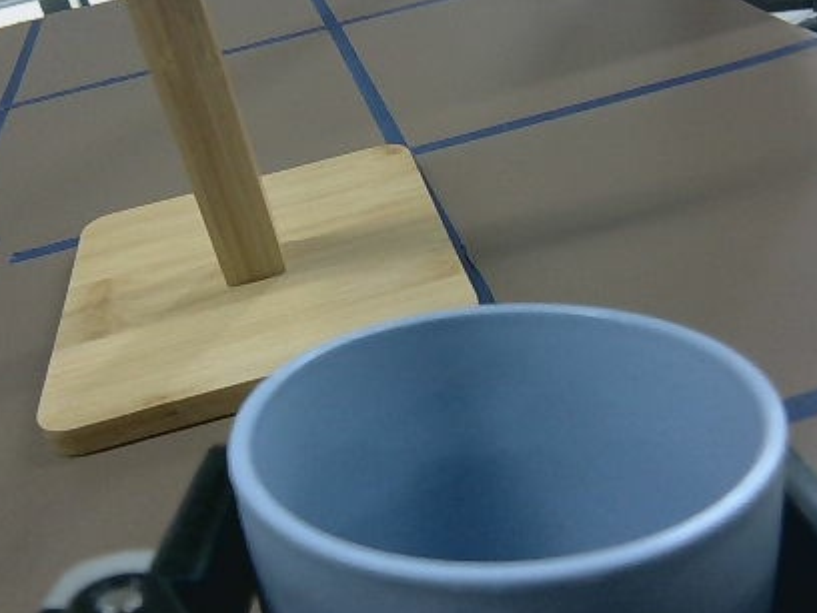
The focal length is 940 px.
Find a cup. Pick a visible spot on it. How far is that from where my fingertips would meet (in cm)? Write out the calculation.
Where the fingertips would meet: at (499, 476), depth ≈ 15.9 cm
Cup: at (511, 507), depth ≈ 16.2 cm
Ahead = object depth - fingertip depth = 16.2 - 15.9 = 0.3 cm
Right of the fingertips ≈ 0.2 cm
Down from the fingertips ≈ 0.6 cm
Straight-line distance = sqrt(ahead^2 + right^2 + down^2) = sqrt(0.3^2 + 0.2^2 + 0.6^2) = 0.7 cm
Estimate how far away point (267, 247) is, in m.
0.37
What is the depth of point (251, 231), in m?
0.36
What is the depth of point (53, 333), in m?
0.39
